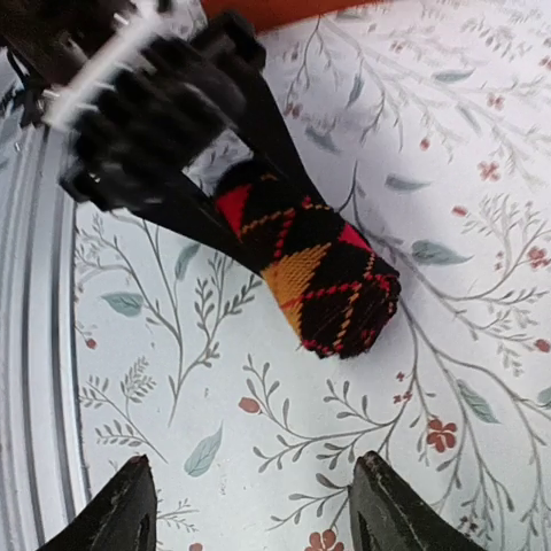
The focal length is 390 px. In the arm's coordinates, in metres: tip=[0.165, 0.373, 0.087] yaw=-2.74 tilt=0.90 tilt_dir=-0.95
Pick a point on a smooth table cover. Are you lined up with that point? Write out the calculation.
Smooth table cover: at (451, 121)
Spot straight below the gripper: (300, 457)
Gap right in the image ~ 0.112 m
Gap up in the image ~ 0.180 m
Image right, in the arm's axes = (cos(yaw), sin(yaw)) = (cos(-2.74), sin(-2.74)) = (-0.920, -0.391)
Image up, in the arm's axes = (-sin(yaw), cos(yaw)) = (0.391, -0.920)
Move = gap right * image right + gap up * image up = 0.112 * (-0.920, -0.391) + 0.180 * (0.391, -0.920) = (-0.033, -0.209) m
New position = tip + move = (0.165, 0.373) + (-0.033, -0.209) = (0.132, 0.164) m
Length of the move = sqrt((-0.033)**2 + (-0.209)**2) = 0.212 m
Lined up (within 0.02 m)? 0.212 >= 0.02, so no
